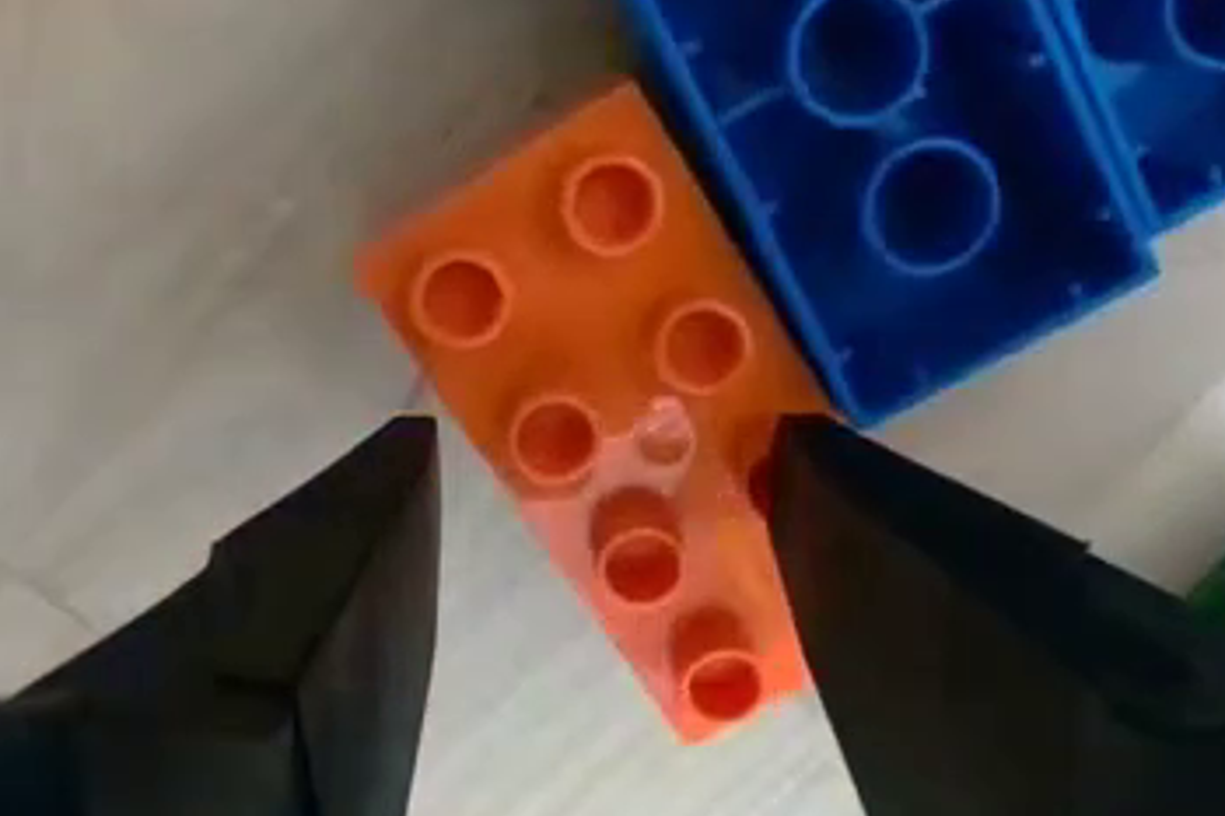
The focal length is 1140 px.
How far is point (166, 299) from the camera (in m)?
0.11
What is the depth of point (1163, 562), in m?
0.12
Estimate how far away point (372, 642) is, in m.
0.08
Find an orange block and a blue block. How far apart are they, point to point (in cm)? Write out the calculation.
Orange block: pixel (568, 288), depth ≈ 9.1 cm
Blue block: pixel (869, 85), depth ≈ 8.9 cm
Offset in the image plane ≈ 2.8 cm
Depth offset = 9.1 - 8.9 = 0.2 cm
Distance = √(offset in the image plane² + depth offset²) = √(2.8² + 0.2²) = 2.8 cm
